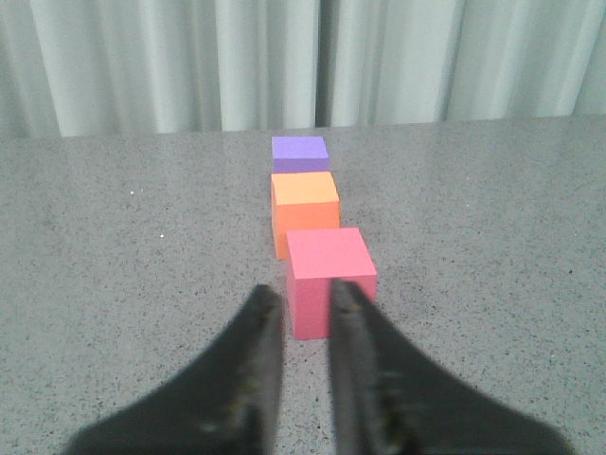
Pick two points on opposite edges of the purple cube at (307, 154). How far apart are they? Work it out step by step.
True span ≈ 6.0 cm
Opposite edges: (273, 154), (328, 154)
Apparent span = 328 - 273 = 55 px
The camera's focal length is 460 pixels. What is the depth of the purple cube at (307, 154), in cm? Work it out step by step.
Depth = focal length * true span / apparent span = 460 * 6.0 / 55 = 50.2 cm
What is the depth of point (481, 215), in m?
0.521
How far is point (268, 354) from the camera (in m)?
0.091
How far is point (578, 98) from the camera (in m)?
0.854
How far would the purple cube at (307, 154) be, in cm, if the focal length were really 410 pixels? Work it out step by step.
Depth = focal length * true span / apparent span = 410 * 6.0 / 55 = 44.7 cm
